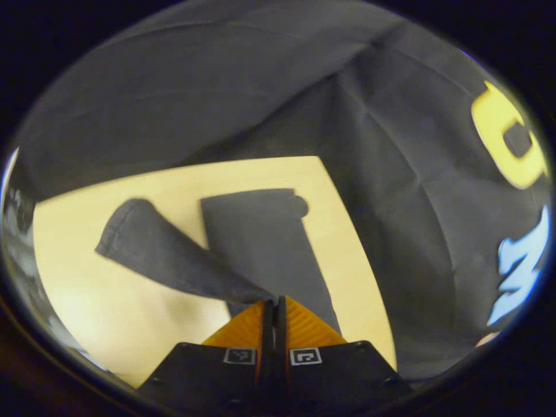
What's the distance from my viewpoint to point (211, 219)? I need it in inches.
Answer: about 13.6 in
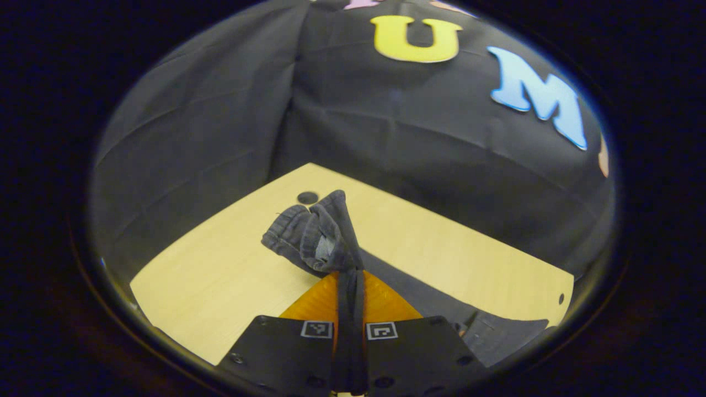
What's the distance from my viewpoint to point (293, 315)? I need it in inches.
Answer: about 2.6 in
